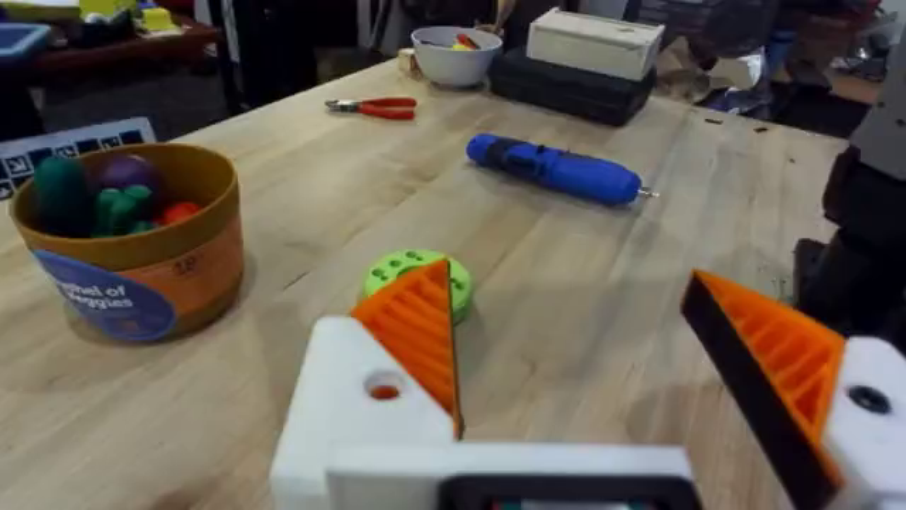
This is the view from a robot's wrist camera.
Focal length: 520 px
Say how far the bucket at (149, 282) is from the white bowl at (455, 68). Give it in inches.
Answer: roughly 24.4 in
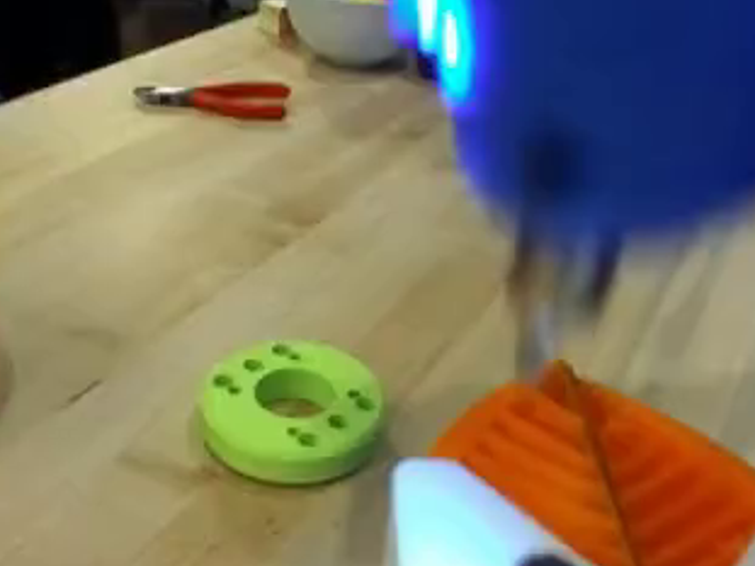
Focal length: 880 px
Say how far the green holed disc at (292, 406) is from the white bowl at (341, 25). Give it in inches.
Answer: roughly 20.2 in
